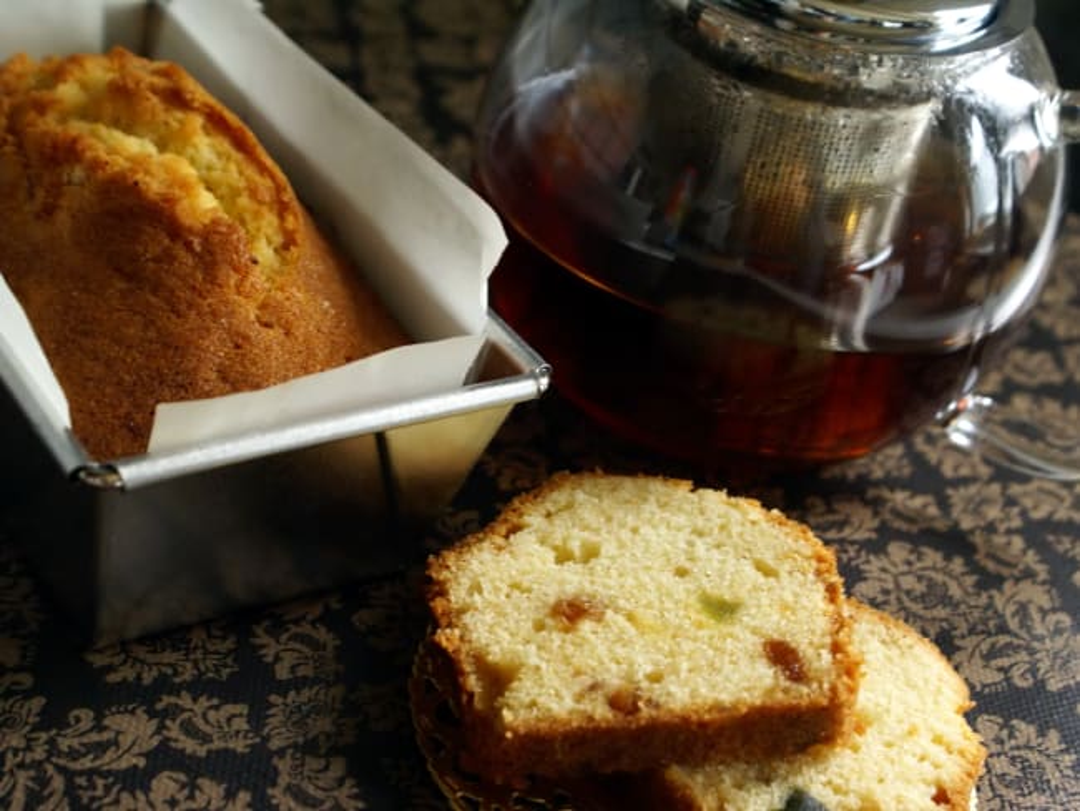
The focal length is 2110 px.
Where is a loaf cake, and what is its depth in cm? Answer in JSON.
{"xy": [640, 630], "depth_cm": 40.0}
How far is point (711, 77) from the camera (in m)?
0.423
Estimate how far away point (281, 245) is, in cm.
42.9
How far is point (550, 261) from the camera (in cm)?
43.6
